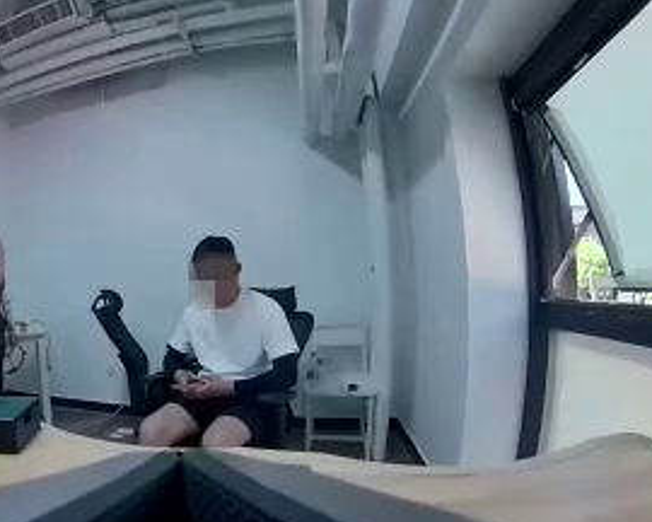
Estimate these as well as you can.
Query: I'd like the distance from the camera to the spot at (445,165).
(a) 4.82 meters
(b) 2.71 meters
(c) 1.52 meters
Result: c
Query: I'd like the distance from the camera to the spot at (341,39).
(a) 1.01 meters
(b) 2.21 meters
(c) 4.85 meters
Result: b
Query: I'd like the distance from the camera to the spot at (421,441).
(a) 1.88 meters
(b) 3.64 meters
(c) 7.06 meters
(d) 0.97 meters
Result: a
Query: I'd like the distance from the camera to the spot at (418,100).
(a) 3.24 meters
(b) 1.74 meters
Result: b
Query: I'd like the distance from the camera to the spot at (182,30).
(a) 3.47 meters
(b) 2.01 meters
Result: b
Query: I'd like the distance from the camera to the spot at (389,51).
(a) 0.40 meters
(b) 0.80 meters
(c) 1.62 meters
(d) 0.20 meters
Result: c
